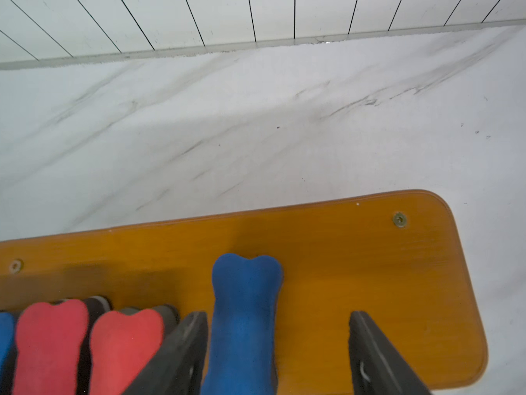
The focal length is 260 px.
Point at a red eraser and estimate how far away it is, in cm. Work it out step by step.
Pixel: (52, 327)
Endpoints: (17, 353), (79, 357)
Span in pixels = √((79 - 17)² + (357 - 353)²) = 62 px
Real span ≈ 3.3 cm
Distance from the camera = focal length × real span / span in pixels = 260 × 3.3 / 62 = 13.8 cm
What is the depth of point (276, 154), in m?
0.328
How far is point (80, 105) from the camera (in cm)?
36.6
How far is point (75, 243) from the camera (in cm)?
16.6
